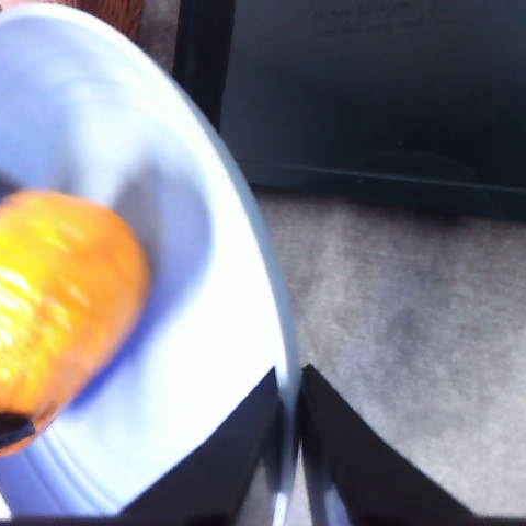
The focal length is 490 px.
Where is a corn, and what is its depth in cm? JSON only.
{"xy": [42, 307], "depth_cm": 12.5}
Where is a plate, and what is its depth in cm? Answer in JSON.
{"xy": [215, 328], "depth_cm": 13.2}
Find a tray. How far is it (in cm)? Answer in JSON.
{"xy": [425, 99], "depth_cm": 18.3}
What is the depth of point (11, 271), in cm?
12.6
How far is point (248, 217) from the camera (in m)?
0.09
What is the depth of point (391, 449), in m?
0.08
